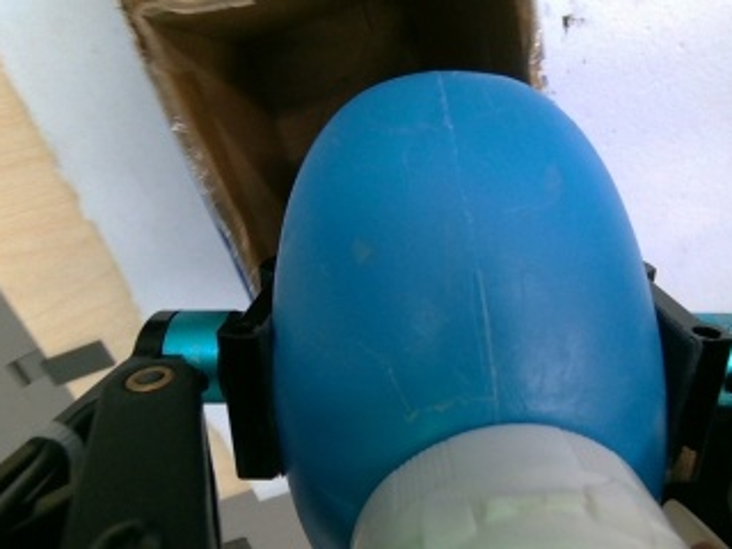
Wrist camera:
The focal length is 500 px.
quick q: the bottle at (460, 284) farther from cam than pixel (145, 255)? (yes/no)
no

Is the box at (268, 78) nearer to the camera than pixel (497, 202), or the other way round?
pixel (497, 202)

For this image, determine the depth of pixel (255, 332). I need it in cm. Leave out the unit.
8.1

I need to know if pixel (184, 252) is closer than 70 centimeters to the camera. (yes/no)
yes

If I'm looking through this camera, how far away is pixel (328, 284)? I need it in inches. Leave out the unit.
3.0

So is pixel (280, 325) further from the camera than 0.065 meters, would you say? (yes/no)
yes

